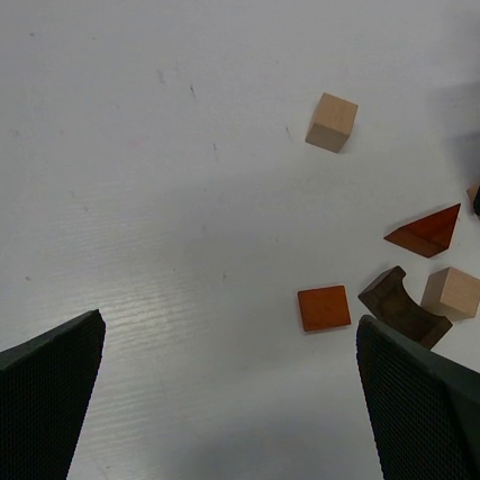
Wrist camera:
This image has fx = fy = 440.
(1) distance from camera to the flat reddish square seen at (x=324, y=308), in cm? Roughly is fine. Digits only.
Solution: 32
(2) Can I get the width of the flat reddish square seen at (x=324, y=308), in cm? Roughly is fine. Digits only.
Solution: 4
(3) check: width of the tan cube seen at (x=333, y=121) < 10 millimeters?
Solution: no
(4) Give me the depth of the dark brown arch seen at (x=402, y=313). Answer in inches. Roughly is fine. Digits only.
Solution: 13
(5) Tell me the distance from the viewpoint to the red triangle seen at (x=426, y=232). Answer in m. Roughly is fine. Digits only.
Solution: 0.33
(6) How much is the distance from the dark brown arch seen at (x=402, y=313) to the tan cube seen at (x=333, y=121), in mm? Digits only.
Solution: 158
